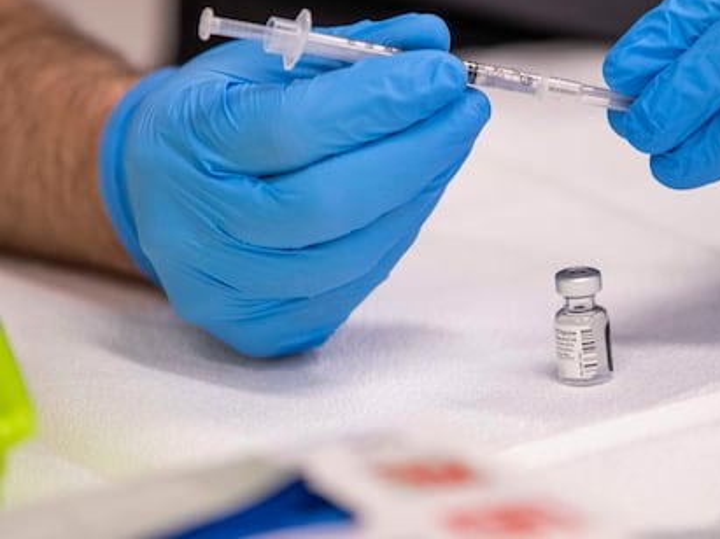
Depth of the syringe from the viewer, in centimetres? 67.2cm
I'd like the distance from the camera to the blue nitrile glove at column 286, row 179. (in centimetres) 66.2cm
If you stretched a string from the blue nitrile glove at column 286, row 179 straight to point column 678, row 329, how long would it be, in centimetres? 14.2cm
